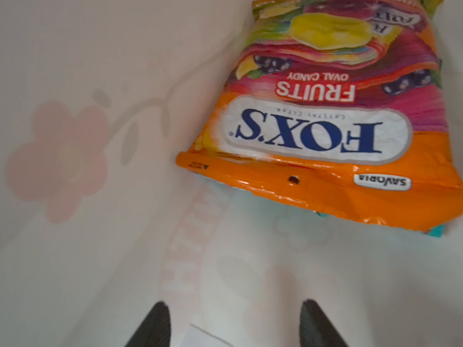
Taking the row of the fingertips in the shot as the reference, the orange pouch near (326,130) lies above it.
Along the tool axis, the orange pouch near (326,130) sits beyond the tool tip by 2.9 inches.
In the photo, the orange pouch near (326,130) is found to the right of the gripper.
